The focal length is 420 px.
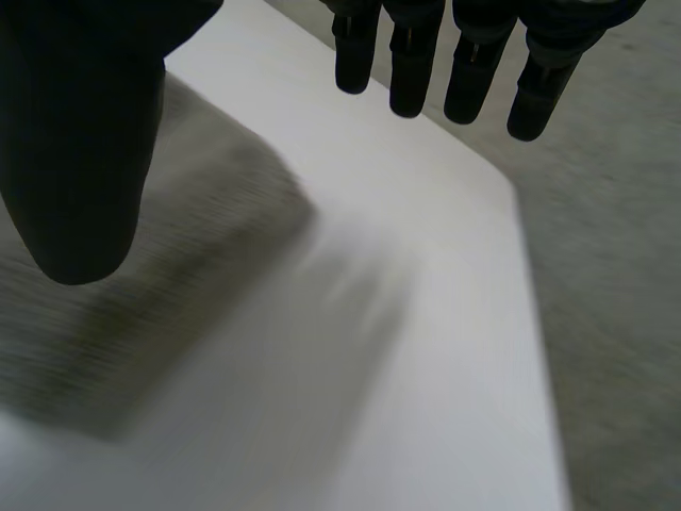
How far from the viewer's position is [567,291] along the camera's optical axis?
2.259ft

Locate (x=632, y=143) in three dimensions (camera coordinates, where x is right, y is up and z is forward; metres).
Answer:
(0.400, 0.147, 0.561)

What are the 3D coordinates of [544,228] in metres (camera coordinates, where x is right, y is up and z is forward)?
(0.324, 0.037, 0.652)

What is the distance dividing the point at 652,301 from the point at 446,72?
47.7cm

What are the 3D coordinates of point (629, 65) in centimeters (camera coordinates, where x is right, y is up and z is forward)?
(36.7, 23.4, 52.0)

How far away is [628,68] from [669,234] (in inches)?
9.67

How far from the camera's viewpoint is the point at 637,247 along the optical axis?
62.3 cm

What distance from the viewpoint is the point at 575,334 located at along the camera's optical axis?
0.722 m

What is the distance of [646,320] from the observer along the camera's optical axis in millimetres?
667

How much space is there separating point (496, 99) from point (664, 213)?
0.943ft

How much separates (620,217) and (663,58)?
21.4 centimetres

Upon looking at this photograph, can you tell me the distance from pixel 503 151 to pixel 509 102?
0.229 feet

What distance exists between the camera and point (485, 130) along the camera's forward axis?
2.002 ft

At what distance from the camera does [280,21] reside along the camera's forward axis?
1.891 ft

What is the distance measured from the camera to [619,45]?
20.23 inches

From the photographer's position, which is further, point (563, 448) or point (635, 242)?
point (563, 448)

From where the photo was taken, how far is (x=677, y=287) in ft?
2.055

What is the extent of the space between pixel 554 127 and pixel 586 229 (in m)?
0.168

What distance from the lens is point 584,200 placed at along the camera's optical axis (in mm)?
616
